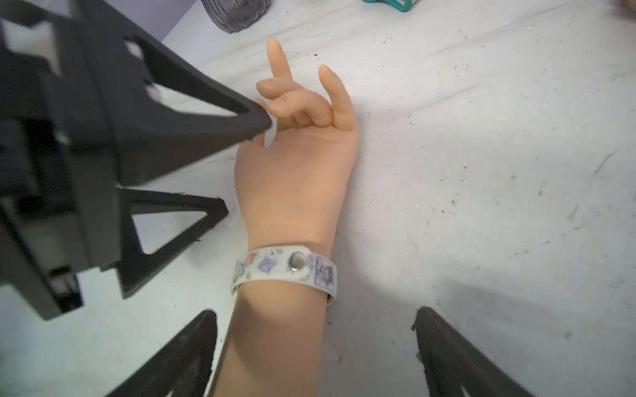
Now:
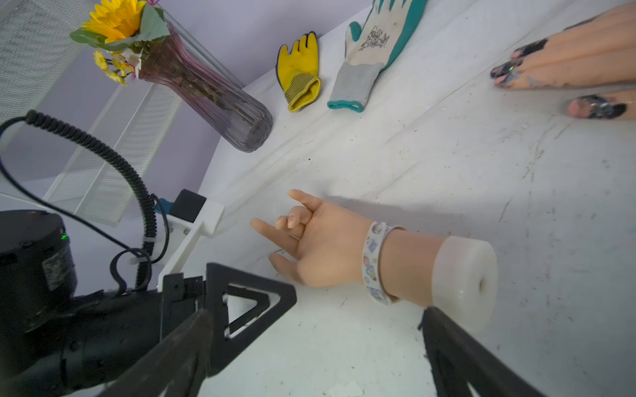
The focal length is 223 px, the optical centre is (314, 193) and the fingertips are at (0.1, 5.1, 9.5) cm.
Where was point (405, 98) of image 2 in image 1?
[474, 6]
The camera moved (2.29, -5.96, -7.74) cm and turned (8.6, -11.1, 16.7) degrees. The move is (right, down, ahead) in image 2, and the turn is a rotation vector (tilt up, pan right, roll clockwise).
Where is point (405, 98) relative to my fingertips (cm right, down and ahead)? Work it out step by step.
In image 1: (474, 6)
Lens distortion: small
Corrected for the turn = (474, 6) rotated by (-8.6, 11.1, -16.7) degrees = (461, -6)
Shift in y = -6 − 98 = -104 px
Pixels from centre = -6 − 193 = -199 px
Depth = (focal length × move down − pixels from centre × move ahead) ÷ shift = (223 × (-5.96) − (-199) × (-7.74)) ÷ (-104) = (-1329.08 − 1540.26) ÷ (-104) = -2869.34 ÷ (-104) = 27.6 cm
Right of the camera ≈ 11.3 cm
Down from the camera ≈ -11.1 cm
Offset = (right, down, depth) − fingertips = (11.3, -11.1, 27.6) − (0.1, 5.1, 9.5) = (11.2, -16.2, 18.1) cm
Between the fingers? no
